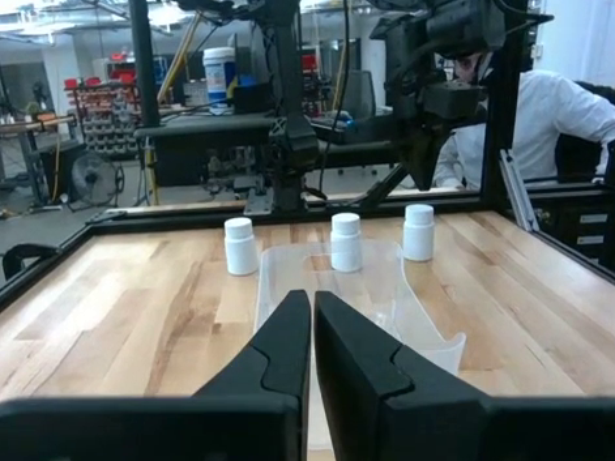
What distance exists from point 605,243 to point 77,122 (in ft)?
12.468

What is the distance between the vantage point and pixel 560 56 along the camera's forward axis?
137.10 inches

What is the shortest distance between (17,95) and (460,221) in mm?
4410

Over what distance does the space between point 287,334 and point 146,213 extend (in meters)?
0.775

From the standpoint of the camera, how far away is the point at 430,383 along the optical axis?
6.3 centimetres

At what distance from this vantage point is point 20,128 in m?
3.050

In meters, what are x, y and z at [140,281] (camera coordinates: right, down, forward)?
(-0.228, 0.069, 0.558)

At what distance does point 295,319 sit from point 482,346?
15.07 inches

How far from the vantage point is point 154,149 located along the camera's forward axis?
983 mm

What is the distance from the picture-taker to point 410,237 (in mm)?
595

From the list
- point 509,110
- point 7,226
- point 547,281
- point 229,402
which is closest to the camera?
point 229,402

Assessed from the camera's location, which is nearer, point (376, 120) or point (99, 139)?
point (376, 120)

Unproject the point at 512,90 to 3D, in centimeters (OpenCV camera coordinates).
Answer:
(33.2, -22.8, 71.8)

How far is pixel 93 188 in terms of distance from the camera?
3362mm

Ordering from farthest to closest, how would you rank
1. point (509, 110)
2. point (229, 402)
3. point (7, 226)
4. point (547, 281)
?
1. point (7, 226)
2. point (509, 110)
3. point (547, 281)
4. point (229, 402)

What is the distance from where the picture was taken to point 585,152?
1000mm

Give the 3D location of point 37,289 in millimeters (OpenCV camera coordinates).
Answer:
(-369, 80, 544)

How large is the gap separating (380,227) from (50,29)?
4.311 m

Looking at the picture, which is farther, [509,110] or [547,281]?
[509,110]

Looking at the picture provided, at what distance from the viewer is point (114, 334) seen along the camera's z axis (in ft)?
1.456

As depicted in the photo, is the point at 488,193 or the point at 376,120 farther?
the point at 488,193

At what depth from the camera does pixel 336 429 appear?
81mm

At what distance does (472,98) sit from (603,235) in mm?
529
